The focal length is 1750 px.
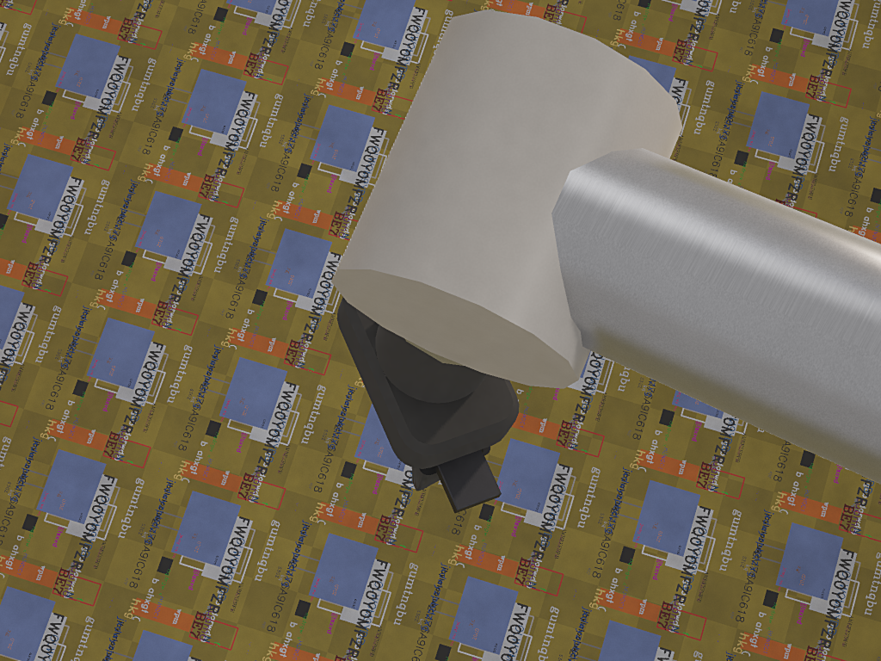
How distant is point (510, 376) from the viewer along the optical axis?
67.0cm

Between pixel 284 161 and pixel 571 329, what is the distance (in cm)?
139.2

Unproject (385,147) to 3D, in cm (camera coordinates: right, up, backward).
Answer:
(-6.1, 20.6, -197.2)

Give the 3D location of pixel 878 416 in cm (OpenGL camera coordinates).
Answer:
(14.0, -2.8, -55.9)

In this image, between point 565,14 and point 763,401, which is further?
point 565,14

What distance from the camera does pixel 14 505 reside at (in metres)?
1.88

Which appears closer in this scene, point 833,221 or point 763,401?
point 763,401

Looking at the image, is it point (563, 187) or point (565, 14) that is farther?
point (565, 14)

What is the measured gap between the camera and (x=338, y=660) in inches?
71.80

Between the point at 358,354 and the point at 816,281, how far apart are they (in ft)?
0.87

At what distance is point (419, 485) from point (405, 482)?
41.06 inches

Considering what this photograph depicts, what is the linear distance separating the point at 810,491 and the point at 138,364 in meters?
0.73

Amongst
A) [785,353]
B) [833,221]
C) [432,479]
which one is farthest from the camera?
[833,221]

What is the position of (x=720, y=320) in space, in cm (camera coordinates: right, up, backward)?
(9.2, 0.3, -57.9)

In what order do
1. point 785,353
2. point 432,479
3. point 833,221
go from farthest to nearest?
point 833,221 → point 432,479 → point 785,353

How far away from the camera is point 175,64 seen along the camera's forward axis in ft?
6.59

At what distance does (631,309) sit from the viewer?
59.4cm

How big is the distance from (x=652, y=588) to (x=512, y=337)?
4.138ft

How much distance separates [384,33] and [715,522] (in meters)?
0.67

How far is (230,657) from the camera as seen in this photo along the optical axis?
1.83 metres

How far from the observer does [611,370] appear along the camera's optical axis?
1894 millimetres

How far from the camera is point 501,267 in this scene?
595mm

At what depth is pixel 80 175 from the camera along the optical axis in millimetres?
1978
